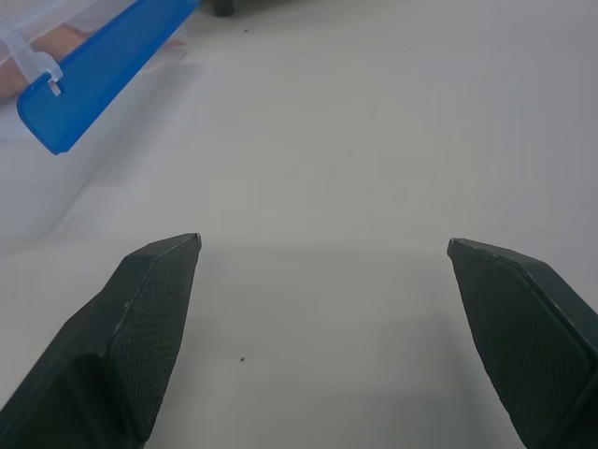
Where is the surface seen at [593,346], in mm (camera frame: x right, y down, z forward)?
(45, 19, 56)

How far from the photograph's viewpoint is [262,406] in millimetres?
95

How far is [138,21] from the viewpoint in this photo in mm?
171

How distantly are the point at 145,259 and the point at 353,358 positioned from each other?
63mm

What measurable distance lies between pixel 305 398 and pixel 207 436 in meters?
0.026

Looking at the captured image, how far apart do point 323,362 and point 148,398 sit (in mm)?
51

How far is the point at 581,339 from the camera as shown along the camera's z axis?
58mm

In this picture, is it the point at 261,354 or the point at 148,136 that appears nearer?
the point at 261,354

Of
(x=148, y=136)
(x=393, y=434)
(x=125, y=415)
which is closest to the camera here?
(x=125, y=415)

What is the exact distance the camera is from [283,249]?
0.131 m

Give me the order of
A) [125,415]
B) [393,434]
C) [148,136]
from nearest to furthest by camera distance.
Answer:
[125,415]
[393,434]
[148,136]

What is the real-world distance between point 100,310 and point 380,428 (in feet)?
0.228

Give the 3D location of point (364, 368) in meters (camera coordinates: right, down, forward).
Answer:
(0.018, 0.039, 0.101)

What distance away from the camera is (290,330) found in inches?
4.37

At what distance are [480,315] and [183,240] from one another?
0.072 metres

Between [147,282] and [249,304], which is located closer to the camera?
[147,282]

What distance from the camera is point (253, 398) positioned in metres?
0.097

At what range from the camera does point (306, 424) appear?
9.3cm

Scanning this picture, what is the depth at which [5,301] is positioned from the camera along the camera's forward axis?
0.397ft

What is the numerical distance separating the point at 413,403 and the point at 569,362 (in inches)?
1.64

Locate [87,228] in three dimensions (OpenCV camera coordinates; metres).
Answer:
(-0.084, 0.001, 0.145)

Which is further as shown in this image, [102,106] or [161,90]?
[161,90]

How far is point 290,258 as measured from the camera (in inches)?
5.05
